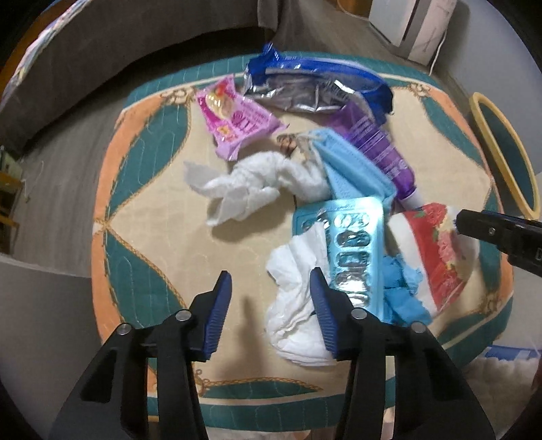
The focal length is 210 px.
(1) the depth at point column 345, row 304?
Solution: 8.5 cm
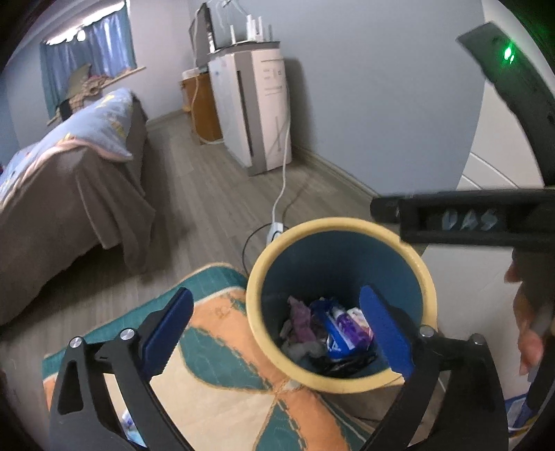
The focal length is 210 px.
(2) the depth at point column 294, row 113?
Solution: 90.5 cm
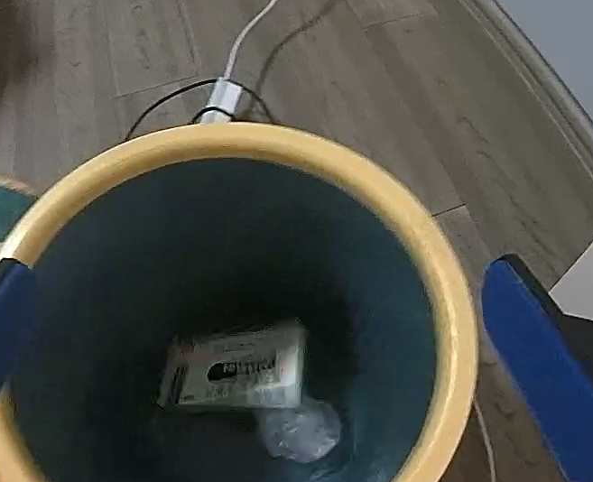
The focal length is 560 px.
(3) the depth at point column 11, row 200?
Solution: 36.0 cm
